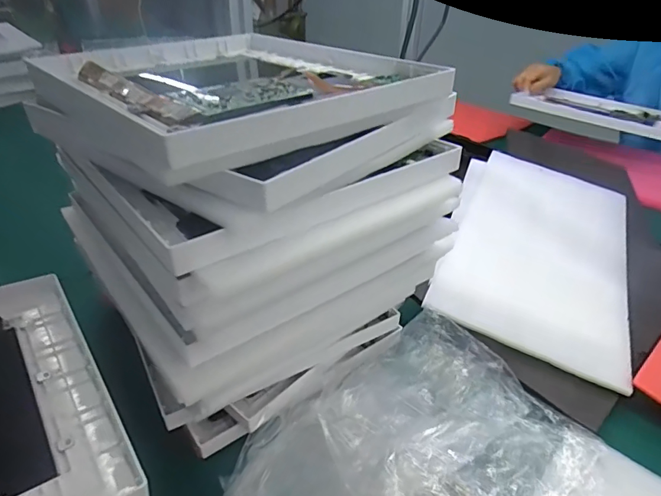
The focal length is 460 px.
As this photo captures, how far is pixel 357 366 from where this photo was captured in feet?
1.562

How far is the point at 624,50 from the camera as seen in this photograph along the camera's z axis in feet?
3.759

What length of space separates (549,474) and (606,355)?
0.545ft

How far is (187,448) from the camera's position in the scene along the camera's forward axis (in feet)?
1.336

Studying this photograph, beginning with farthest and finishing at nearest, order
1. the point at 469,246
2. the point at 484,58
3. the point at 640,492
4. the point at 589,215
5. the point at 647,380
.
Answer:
the point at 484,58 > the point at 589,215 > the point at 469,246 > the point at 647,380 > the point at 640,492

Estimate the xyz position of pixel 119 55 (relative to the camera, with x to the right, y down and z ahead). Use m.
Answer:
(-0.213, -0.194, 0.462)

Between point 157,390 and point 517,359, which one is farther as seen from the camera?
point 517,359

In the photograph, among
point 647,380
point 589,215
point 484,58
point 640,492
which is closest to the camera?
point 640,492

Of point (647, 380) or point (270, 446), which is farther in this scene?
point (647, 380)

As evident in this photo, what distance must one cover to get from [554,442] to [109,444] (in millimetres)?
369

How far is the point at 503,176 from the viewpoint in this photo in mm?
728

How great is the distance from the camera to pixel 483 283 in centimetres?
55.4

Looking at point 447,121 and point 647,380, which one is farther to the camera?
point 647,380

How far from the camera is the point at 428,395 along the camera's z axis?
0.451m

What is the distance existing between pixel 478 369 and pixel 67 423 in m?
0.359

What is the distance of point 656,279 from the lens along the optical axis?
0.605 metres

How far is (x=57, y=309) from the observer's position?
42.7cm

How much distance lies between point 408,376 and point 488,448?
0.330 feet

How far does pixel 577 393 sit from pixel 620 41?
1062 mm

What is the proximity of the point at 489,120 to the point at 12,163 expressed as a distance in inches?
44.73

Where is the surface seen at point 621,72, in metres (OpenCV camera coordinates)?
(0.745, -0.449, 1.173)

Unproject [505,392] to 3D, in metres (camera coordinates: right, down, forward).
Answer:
(0.167, 0.138, 0.438)

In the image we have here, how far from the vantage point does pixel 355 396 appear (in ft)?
1.455
